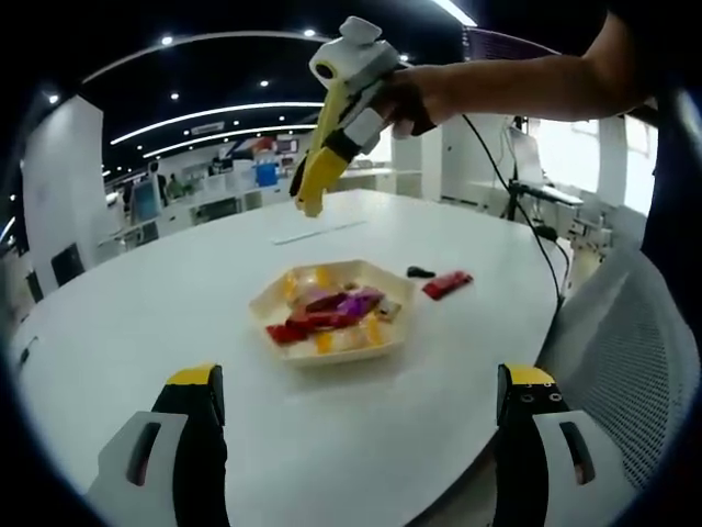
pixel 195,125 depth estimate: 3.960 meters
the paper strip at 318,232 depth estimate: 0.638 meters
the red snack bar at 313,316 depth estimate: 0.256 meters
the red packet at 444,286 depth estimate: 0.339 meters
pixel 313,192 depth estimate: 0.188 meters
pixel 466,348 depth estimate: 0.237 meters
